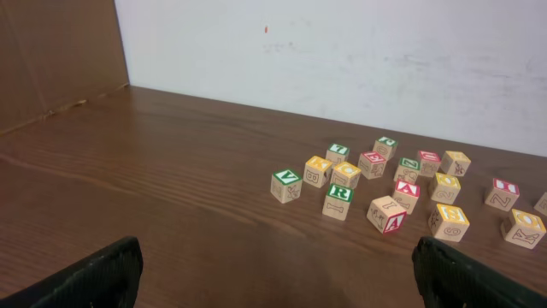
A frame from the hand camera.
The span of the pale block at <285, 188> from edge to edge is 3.9 cm.
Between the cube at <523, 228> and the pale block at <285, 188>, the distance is 28.3 cm.
